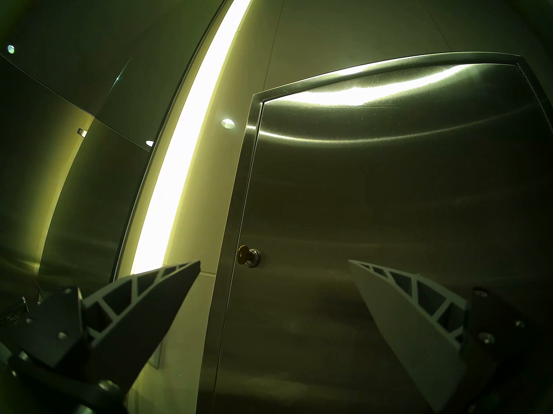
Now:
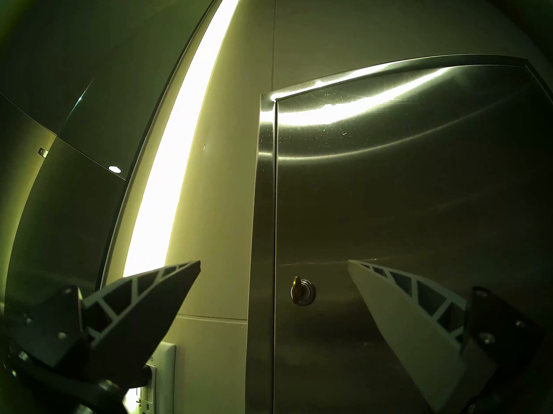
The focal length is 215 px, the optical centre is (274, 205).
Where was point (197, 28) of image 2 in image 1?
[211, 24]
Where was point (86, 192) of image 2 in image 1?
[121, 166]
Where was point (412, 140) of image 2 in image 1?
[359, 145]
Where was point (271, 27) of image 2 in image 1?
[277, 22]
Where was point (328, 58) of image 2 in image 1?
[316, 59]
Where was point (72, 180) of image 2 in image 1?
[108, 155]
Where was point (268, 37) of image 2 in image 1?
[272, 33]
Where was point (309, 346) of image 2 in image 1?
[250, 296]
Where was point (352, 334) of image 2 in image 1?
[278, 292]
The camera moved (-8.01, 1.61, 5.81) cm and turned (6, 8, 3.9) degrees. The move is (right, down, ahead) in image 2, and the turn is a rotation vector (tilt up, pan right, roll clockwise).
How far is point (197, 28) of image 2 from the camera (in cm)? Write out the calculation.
Match in image 1: (211, 24)
Lens distortion: too large to triangulate
Estimated depth ≈ 43.6 cm
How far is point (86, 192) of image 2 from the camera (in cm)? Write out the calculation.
Match in image 1: (121, 166)
Lens distortion: too large to triangulate
Estimated depth ≈ 80.2 cm
